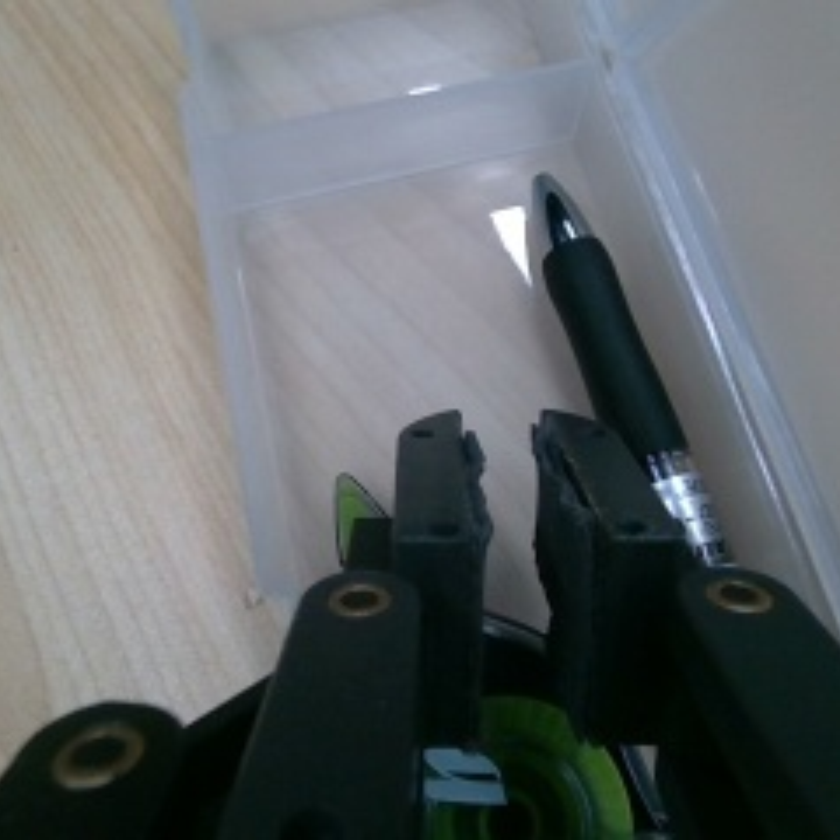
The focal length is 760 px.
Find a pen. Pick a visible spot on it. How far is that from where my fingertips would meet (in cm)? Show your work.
Where the fingertips would meet: at (496, 464), depth ≈ 11.2 cm
Pen: at (624, 390), depth ≈ 11.9 cm
Ahead = object depth - fingertip depth = 11.9 - 11.2 = 0.7 cm
Right of the fingertips ≈ 2.1 cm
Down from the fingertips ≈ -1.1 cm
Distance = √(ahead² + right² + down²) = √(0.7² + 2.1² + (-1.1)²) = 2.5 cm
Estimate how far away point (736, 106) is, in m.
0.148
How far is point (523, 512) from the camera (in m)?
0.114
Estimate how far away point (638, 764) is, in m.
0.083
